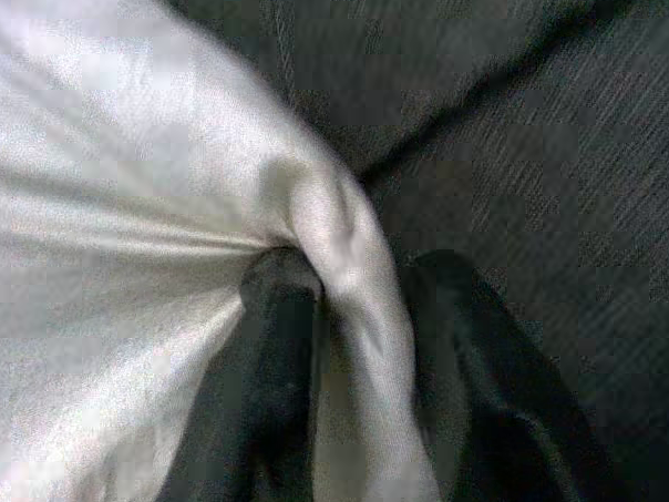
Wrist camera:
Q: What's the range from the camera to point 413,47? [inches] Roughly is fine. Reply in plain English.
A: Measured from the camera, point 413,47 is 3 inches away.
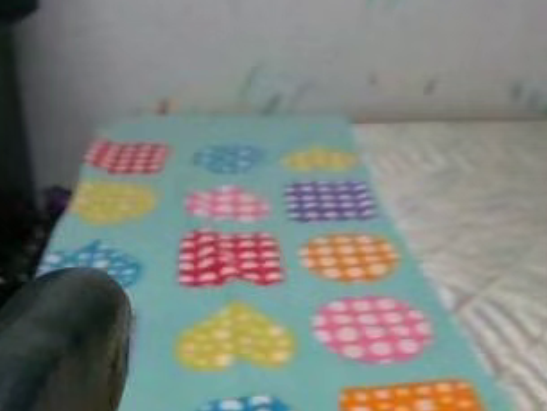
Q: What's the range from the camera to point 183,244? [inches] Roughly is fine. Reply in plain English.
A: Measured from the camera, point 183,244 is 38 inches away.
